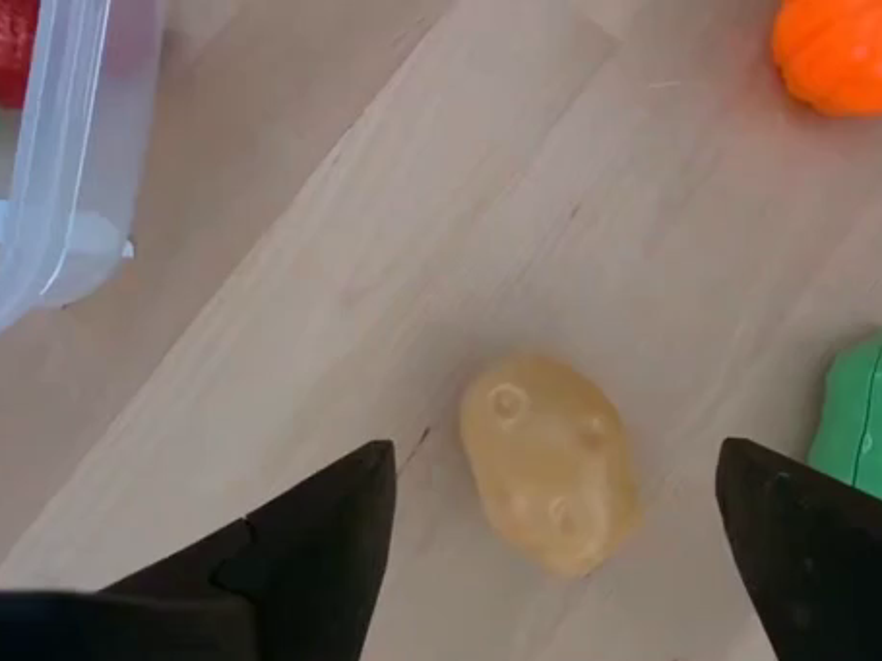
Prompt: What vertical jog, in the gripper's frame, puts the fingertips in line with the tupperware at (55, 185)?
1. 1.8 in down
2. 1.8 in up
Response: 2.

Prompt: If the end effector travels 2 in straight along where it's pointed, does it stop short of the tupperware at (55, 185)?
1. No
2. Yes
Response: 1.

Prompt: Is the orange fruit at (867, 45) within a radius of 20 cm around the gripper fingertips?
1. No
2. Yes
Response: 2.

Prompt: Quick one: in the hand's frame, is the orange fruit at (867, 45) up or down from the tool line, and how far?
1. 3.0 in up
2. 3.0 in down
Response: 1.

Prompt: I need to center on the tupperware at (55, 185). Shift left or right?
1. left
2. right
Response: 1.

